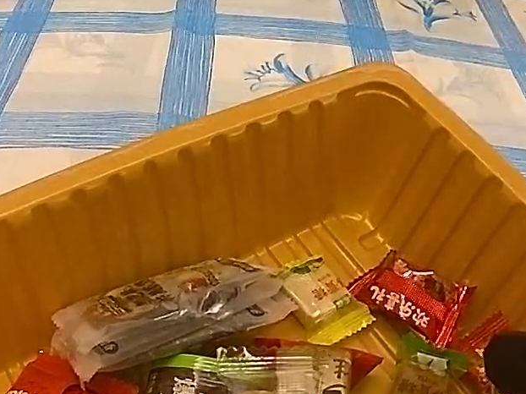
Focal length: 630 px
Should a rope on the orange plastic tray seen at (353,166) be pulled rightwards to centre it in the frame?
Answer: no
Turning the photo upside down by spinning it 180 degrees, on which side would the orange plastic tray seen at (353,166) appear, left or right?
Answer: left
